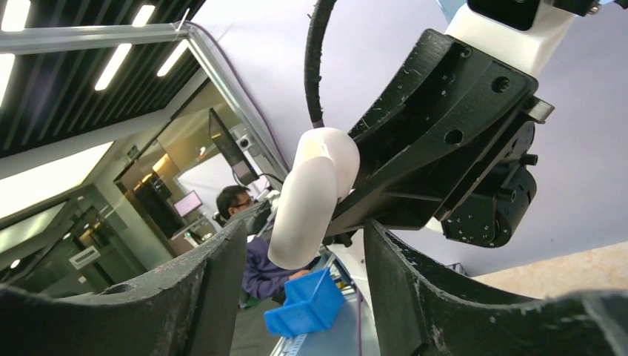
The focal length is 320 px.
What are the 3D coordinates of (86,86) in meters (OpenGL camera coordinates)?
(-2.186, 0.899, -3.038)

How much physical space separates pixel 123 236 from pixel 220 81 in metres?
5.06

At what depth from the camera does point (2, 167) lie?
3267 millimetres

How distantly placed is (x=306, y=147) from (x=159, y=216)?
5.22 meters

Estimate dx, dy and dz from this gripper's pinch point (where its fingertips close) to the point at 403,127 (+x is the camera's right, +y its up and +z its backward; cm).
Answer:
(5.9, 5.3, -4.8)

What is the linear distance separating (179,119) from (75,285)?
2995mm

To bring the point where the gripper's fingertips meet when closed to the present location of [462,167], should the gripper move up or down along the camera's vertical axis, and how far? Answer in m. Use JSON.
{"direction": "up", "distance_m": 0.027}

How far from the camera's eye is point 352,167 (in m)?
0.14

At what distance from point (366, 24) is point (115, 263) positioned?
220.97 inches

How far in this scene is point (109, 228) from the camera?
4.97 metres

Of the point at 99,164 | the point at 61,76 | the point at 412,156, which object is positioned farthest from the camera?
the point at 99,164

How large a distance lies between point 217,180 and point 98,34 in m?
3.34

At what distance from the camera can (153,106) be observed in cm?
449.3

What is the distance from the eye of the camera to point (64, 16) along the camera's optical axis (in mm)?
2117

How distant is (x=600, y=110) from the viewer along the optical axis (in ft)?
1.86

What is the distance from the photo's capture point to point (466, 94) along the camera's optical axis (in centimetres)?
16.1

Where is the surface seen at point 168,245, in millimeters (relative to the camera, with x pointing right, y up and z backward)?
(-2228, -1002, -4876)

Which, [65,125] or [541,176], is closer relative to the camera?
[541,176]

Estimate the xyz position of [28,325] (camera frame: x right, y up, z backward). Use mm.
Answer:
(-33, -17, -36)

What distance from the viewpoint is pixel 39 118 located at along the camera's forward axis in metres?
3.03

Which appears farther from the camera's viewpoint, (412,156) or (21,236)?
(21,236)

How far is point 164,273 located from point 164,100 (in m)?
5.04

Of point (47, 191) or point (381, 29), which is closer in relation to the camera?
point (381, 29)

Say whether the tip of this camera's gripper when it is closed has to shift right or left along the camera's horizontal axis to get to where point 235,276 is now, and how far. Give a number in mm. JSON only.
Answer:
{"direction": "left", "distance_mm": 25}

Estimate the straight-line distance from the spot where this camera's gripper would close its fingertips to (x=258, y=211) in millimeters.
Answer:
771

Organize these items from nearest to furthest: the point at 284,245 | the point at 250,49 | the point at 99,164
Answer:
the point at 284,245 → the point at 250,49 → the point at 99,164

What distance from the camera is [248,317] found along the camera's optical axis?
133.33 inches
